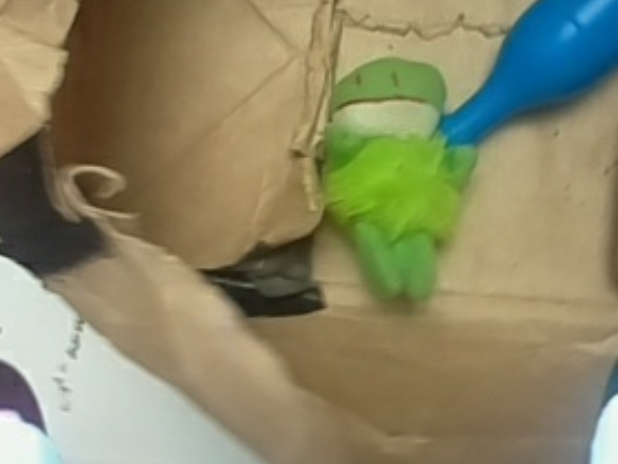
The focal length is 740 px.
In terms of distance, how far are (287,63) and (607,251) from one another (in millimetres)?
129

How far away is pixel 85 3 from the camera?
10.30 inches

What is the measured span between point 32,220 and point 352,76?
120 millimetres

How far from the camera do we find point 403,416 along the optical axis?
217 mm

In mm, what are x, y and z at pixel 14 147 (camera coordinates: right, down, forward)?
(-59, -17, 145)

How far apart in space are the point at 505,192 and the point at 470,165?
2.7 cm

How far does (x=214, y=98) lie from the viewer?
0.855 ft

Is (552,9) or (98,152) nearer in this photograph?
(552,9)

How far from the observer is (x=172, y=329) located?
0.142 m

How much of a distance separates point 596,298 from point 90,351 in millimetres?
180

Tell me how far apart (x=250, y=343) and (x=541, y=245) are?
14.9cm

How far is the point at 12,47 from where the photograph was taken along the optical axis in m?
0.150

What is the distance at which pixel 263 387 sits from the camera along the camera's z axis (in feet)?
0.452

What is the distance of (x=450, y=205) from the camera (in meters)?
0.231

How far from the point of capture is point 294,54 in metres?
0.257

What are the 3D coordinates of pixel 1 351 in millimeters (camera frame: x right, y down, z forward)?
(-114, 45, 273)

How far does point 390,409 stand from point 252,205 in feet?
0.265

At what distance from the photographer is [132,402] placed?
0.269 meters

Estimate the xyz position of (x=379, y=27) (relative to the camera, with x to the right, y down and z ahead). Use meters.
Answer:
(0.025, -0.072, 0.256)
